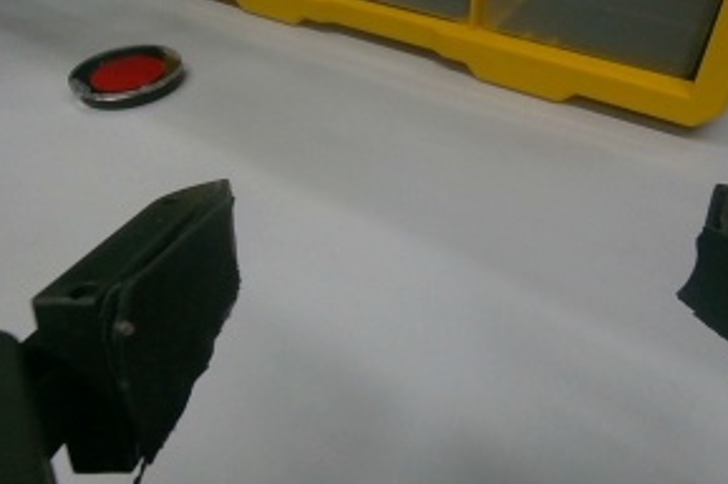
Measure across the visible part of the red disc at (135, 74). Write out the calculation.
True span ≈ 4.2 cm
Edges: (91, 74), (162, 74)
Span in pixels = 162 - 91 = 71 px
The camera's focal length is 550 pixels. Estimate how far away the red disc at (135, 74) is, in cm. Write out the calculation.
Distance = focal length · true span / span in pixels = 550 · 4.2 / 71 = 32.5 cm
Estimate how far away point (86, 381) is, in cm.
6.3
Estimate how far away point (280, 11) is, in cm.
37.5
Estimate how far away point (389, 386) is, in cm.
17.3
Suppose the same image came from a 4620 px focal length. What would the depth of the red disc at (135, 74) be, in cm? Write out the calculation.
Distance = focal length · true span / span in pixels = 4620 · 4.2 / 71 = 273.3 cm
